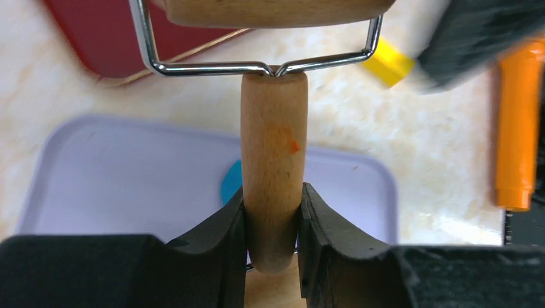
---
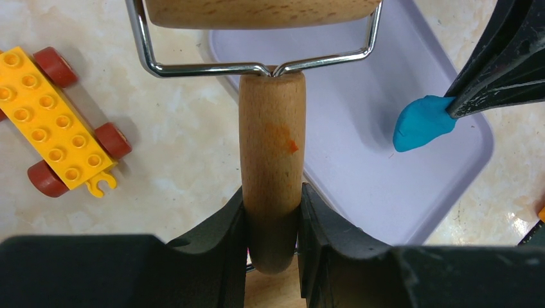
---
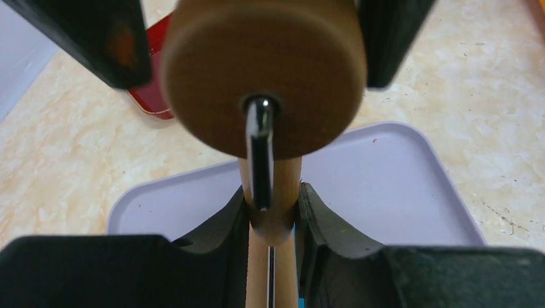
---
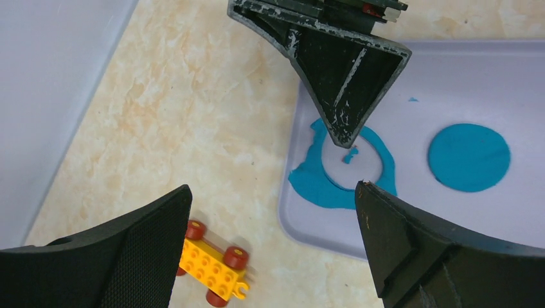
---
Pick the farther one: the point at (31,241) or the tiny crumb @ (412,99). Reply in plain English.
The point at (31,241) is deeper.
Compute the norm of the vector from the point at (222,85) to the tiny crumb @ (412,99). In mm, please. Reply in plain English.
Just about 226 millimeters.
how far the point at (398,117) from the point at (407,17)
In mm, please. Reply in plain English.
~109 millimeters
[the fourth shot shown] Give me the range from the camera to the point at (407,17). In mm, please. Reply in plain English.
Roughly 290 millimeters.
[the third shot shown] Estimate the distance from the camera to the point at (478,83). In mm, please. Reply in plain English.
It's roughly 276 millimeters from the lens.
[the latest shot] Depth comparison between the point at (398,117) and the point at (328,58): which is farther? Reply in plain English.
The point at (398,117) is deeper.
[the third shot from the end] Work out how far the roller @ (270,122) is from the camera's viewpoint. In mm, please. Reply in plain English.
Approximately 89 millimeters.
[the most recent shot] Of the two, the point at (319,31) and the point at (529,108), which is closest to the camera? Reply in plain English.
It's the point at (319,31).
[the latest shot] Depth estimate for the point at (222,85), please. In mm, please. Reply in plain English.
Approximately 359 millimeters.
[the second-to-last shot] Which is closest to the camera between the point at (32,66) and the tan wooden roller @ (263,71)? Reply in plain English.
The tan wooden roller @ (263,71) is nearer the lens.
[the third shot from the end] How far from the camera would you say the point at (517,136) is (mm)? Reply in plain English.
The depth is 368 millimeters.
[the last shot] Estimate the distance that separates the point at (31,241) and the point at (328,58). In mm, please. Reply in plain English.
Straight line: 554 millimeters.
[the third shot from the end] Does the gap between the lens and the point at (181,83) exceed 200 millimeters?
Yes
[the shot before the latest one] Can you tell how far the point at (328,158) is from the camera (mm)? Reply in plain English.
Approximately 266 millimeters.
